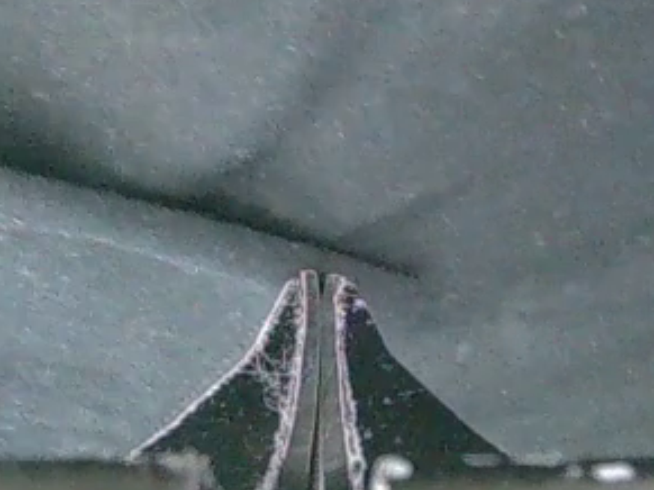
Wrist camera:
How far does the camera sit from the surface at (457, 118) (inches)? No need to be exact. Write numbers in words. -> Six inches.
Tell me how far into the scene the surface at (562, 257) sits, measured from the camera. (in inches) No need to be exact. Write numbers in words. -> Six inches.
Give me the depth of the surface at (149, 16). (in inches) No need to be exact. Write numbers in words. -> Five inches.
What's the distance to the surface at (147, 194) from the camera position (inches)? No need to be exact. Write numbers in words. -> Six inches.
Please determine whether the surface at (410, 126) is closer to the camera than the surface at (124, 401). -> Yes.
How much distance lies between the surface at (149, 16) and the surface at (410, 126), point to point (inches)? No need to be exact. Write numbers in words. -> Two inches.
the depth at the surface at (37, 356) (inches)? No need to be exact. Write numbers in words. -> Seven inches.
